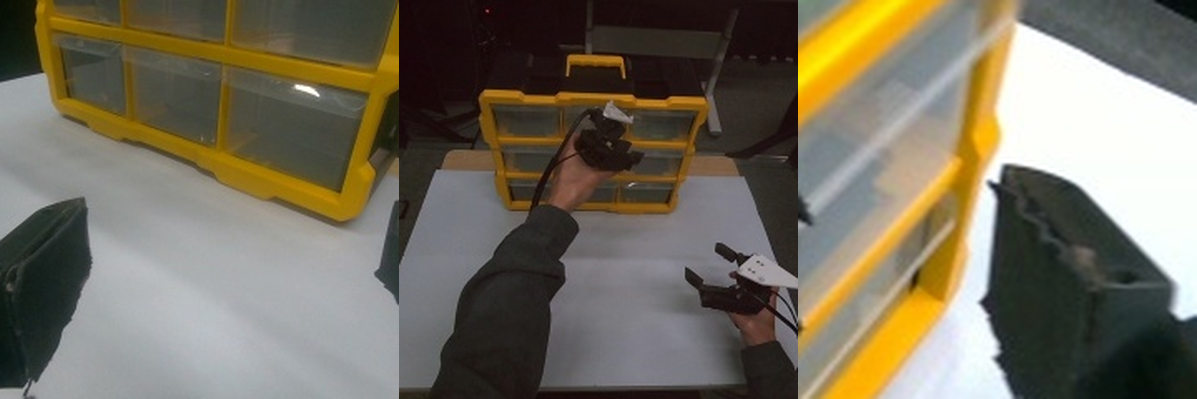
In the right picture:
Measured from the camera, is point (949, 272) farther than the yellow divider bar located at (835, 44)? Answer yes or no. Yes
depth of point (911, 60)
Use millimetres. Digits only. 170
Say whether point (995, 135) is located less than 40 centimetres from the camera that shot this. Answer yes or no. Yes
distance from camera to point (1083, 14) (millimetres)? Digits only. 1500
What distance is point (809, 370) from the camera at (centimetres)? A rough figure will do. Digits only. 22
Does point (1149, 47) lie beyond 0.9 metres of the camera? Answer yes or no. Yes
